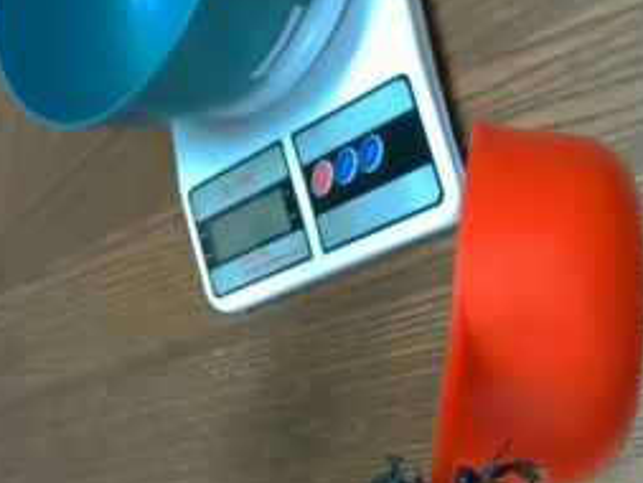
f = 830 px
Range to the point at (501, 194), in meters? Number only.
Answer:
0.114
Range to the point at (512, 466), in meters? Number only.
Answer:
0.107
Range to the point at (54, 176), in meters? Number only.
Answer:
0.550
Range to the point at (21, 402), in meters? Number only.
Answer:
0.556
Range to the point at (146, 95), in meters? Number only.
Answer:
0.314
